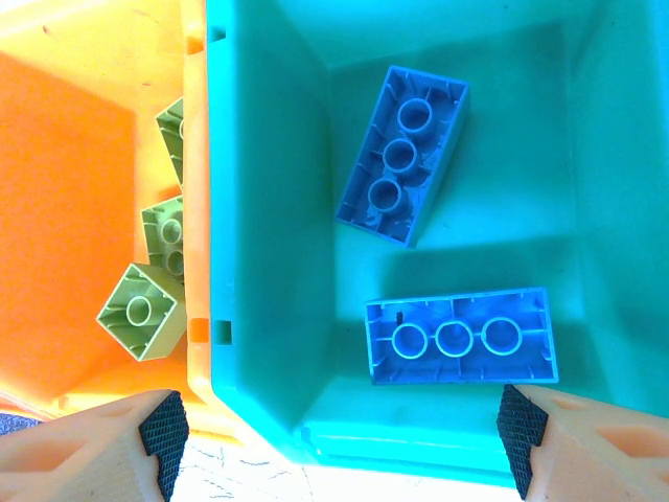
Please tell me the depth of the green bin at pixel (272,209) as seen from the camera.
13.2 cm
Estimate the camera's range to point (250,219).
12.0 cm
Judge whether point (66,432) lies more than 20 cm away from the camera.
no
